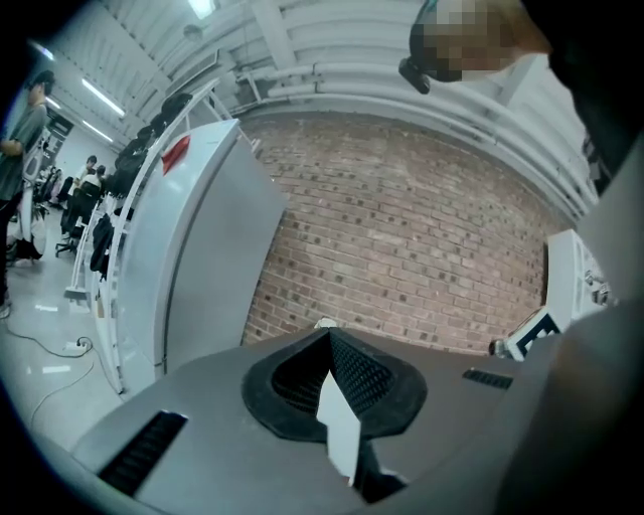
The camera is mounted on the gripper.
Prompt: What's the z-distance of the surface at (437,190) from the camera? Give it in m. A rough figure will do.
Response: I'd say 0.80 m.

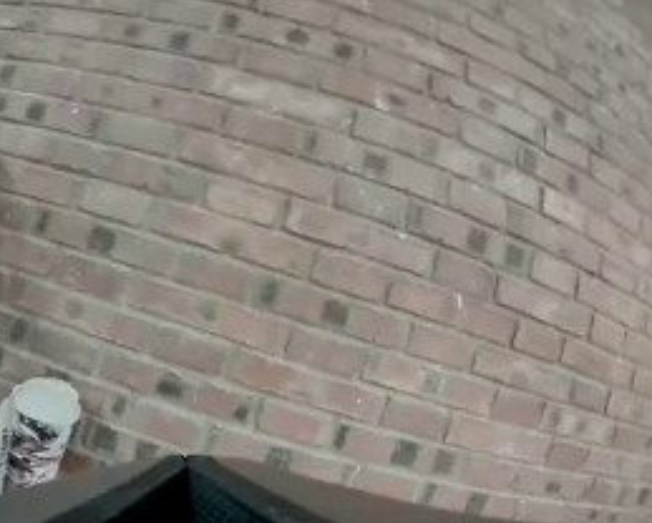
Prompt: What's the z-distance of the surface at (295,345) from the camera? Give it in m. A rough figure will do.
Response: I'd say 0.54 m.

